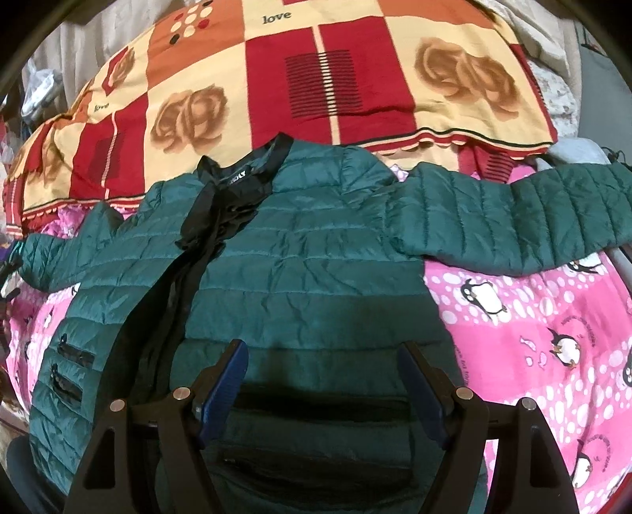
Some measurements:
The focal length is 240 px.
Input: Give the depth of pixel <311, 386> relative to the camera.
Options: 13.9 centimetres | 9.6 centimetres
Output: 13.9 centimetres
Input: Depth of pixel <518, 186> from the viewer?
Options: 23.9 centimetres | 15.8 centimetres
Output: 23.9 centimetres
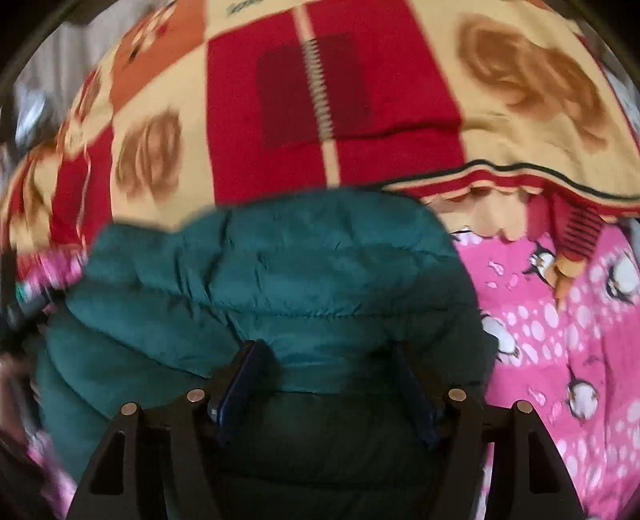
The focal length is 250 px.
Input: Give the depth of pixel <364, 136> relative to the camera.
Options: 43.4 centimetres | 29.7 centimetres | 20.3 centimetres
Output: 20.3 centimetres
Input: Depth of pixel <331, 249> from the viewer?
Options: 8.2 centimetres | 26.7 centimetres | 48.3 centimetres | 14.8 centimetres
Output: 14.8 centimetres
